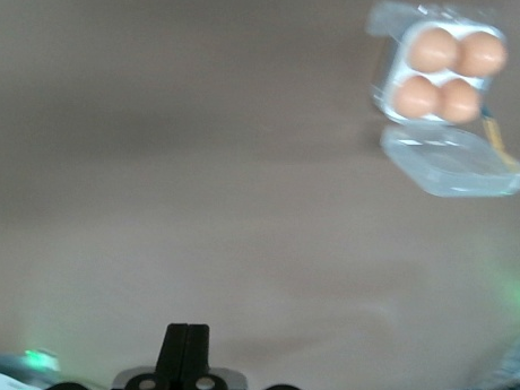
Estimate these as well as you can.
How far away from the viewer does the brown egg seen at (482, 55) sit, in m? About 0.397 m
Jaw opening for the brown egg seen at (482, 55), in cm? About 4.4 cm
